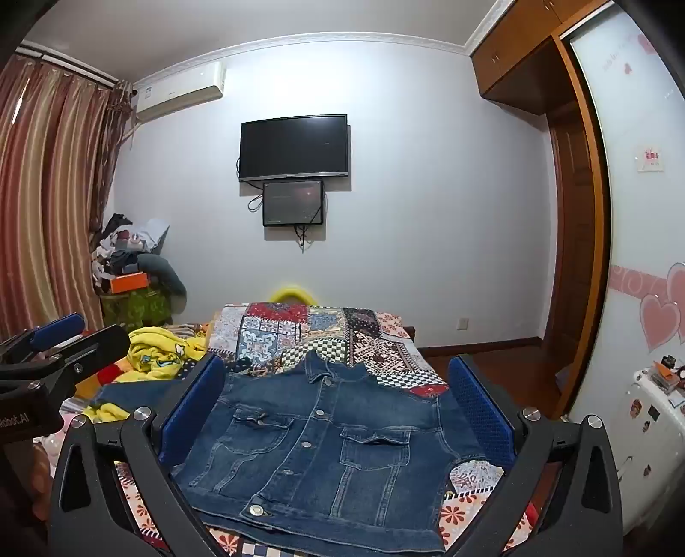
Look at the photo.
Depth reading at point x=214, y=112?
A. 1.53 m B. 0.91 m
A
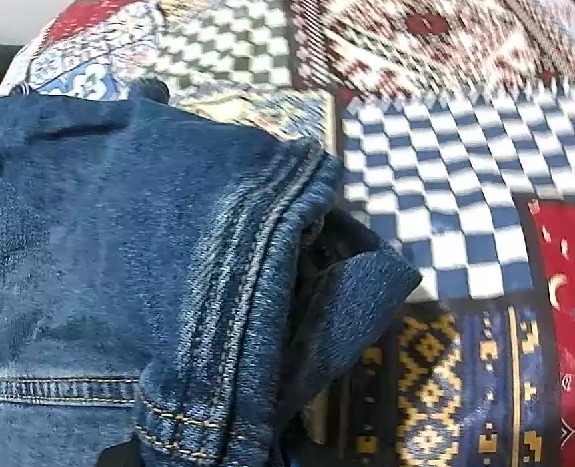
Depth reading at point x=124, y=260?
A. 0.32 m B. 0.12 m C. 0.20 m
B
